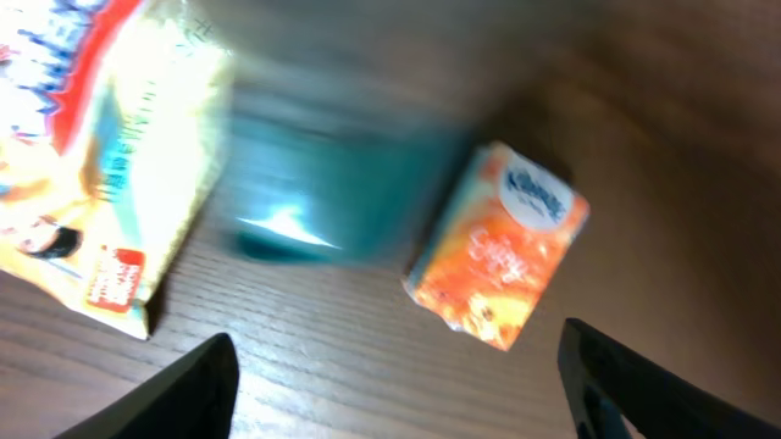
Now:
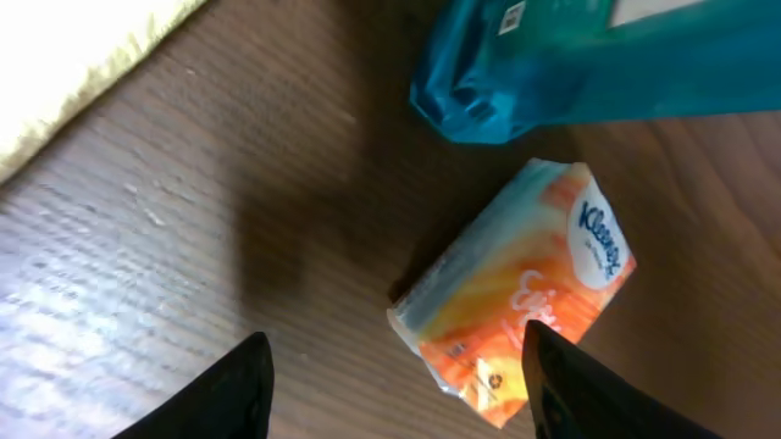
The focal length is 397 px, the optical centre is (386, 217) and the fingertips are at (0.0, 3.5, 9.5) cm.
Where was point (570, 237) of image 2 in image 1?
[502, 198]
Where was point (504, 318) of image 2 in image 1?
[470, 267]
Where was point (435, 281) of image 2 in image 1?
[425, 254]
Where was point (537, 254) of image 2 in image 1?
[480, 216]
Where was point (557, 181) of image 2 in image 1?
[487, 162]
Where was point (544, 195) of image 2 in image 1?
[481, 173]
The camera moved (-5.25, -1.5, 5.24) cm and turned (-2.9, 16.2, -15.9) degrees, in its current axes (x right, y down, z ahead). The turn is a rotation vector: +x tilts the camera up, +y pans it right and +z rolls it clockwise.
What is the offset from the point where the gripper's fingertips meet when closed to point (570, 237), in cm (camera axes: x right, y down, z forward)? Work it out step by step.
Match in image 1: (502, 198)
Lens distortion: small
With the camera's turn undone = (502, 198) rotated by (2.9, -16.2, 15.9) degrees = (392, 195)
Parallax in x = 392 - 570 = -178 px
Pixels from centre = 392 - 386 = 6 px
Depth = (focal length * move right - pixels from centre * move ahead) / parallax = (397 * (-5.25) - 6 * 5.24) / (-178) = (-2084.25 - 31.44) / (-178) = -2115.69 / (-178) = 11.9 cm
Right of the camera = (x - centre x) * depth / focal length = (570 - 386) * 11.9 / 397 = 5.5 cm
Down from the camera = (y - centre y) * depth / focal length = (237 - 217) * 11.9 / 397 = 0.6 cm
From the fingertips = (right, down, depth) - fingertips = (5.5, 0.6, 11.9) - (0.0, 3.5, 9.5) = (5.5, -2.9, 2.4) cm
Between the fingers? no
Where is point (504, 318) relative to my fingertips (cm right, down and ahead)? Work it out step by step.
Match in image 1: (470, 267)
Lens distortion: small
With the camera's turn undone = (470, 267) rotated by (2.9, -16.2, 15.9) degrees = (344, 252)
Parallax in x = 344 - 504 = -160 px
Pixels from centre = 344 - 386 = -42 px
Depth = (focal length * move right - pixels from centre * move ahead) / parallax = (397 * (-5.25) - (-42) * 5.24) / (-160) = (-2084.25 - (-220.08)) / (-160) = -1864.17 / (-160) = 11.7 cm
Right of the camera = (x - centre x) * depth / focal length = (504 - 386) * 11.7 / 397 = 3.5 cm
Down from the camera = (y - centre y) * depth / focal length = (318 - 217) * 11.7 / 397 = 3.0 cm
From the fingertips = (right, down, depth) - fingertips = (3.5, 3.0, 11.7) - (0.0, 3.5, 9.5) = (3.5, -0.5, 2.2) cm
Between the fingers? no
